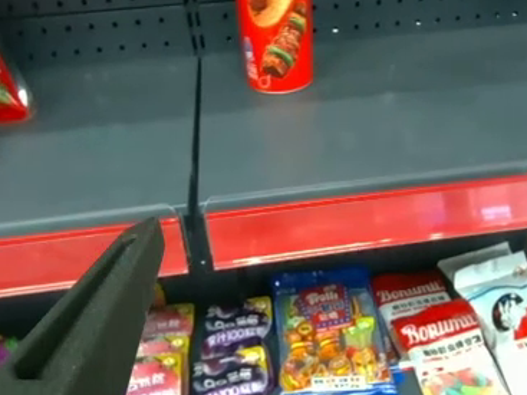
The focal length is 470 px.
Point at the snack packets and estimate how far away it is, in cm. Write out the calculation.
Position in the image: (328, 344)
Endpoints: (279, 341), (384, 334)
Span in pixels = √((384 - 279)² + (341 - 334)²) = 105 px
Real span ≈ 15.4 cm
Distance = focal length · real span / span in pixels = 470 · 15.4 / 105 = 68.9 cm
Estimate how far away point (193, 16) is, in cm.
50.6
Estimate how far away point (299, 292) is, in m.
0.742
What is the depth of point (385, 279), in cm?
79.7
